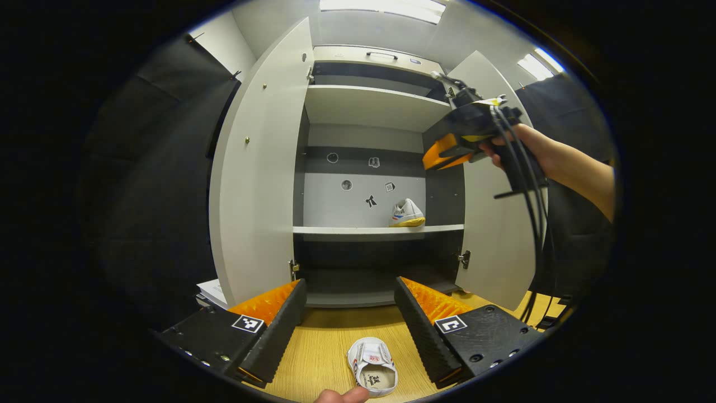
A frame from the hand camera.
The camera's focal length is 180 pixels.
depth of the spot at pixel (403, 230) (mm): 398
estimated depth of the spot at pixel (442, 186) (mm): 565
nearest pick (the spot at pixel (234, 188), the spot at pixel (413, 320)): spot at pixel (413, 320)
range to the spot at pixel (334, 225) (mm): 664
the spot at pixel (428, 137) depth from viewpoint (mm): 637
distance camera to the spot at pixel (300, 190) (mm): 535
